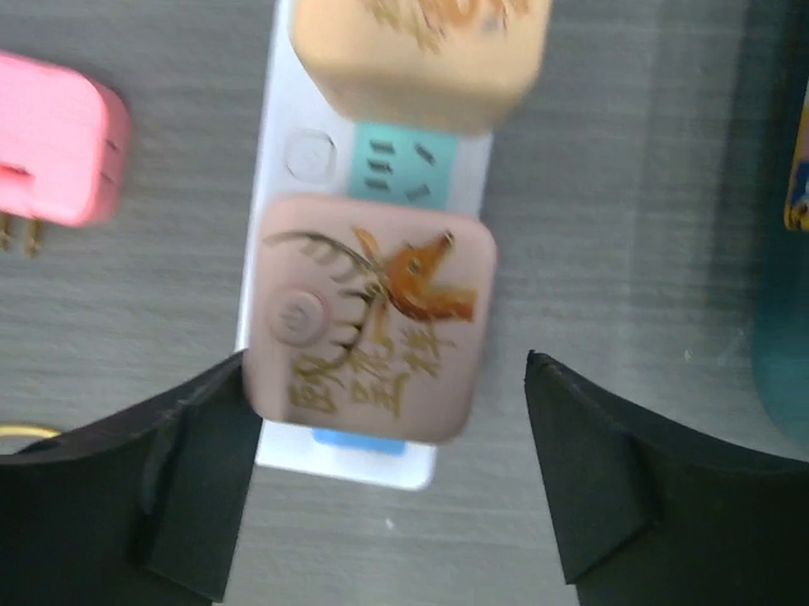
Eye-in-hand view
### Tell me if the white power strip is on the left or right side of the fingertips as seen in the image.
Left

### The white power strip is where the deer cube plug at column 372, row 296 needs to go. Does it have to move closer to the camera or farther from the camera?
Farther

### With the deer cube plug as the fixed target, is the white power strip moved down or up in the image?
Down

